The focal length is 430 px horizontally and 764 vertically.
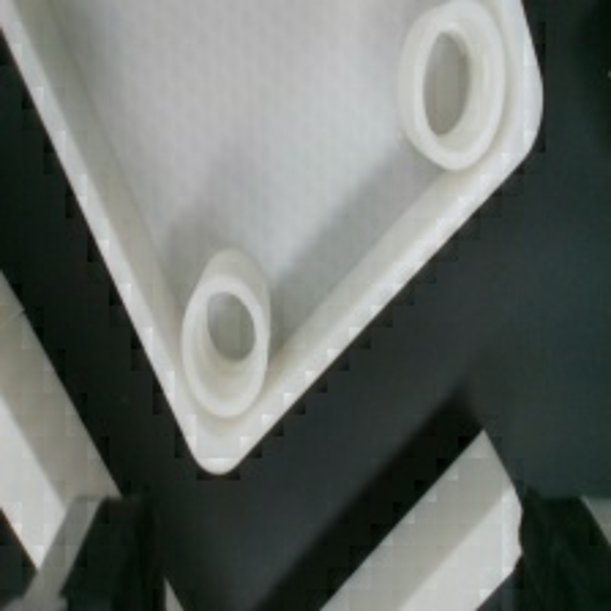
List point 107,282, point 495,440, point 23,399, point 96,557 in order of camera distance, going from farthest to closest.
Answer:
point 495,440, point 107,282, point 23,399, point 96,557

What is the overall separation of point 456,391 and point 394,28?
98mm

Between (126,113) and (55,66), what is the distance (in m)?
0.03

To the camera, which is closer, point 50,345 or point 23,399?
point 23,399

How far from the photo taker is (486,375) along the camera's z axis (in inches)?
8.03

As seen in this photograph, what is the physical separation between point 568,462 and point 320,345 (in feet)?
0.45

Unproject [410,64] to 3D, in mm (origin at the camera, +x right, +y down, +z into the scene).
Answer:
(38, -50, 161)

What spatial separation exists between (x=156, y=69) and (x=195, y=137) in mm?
21

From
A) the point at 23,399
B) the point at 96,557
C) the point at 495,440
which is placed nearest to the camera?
the point at 96,557

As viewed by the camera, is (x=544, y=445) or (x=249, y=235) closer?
(x=249, y=235)

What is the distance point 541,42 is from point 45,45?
0.20 m

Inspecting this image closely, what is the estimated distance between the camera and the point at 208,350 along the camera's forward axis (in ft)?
0.60

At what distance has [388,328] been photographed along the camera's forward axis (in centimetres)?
19.8

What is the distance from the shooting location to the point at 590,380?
0.679 ft

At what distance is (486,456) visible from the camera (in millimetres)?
196

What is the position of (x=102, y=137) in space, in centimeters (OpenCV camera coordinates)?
(-8.4, -3.7, 17.5)

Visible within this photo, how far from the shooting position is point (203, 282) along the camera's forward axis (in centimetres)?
16.7

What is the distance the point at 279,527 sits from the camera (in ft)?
0.69

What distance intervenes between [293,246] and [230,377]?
0.04m

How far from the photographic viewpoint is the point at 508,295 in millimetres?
199

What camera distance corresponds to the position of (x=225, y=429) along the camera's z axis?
0.17m

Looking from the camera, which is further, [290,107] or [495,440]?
[495,440]

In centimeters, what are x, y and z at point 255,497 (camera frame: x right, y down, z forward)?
(-2.6, 5.3, 20.7)
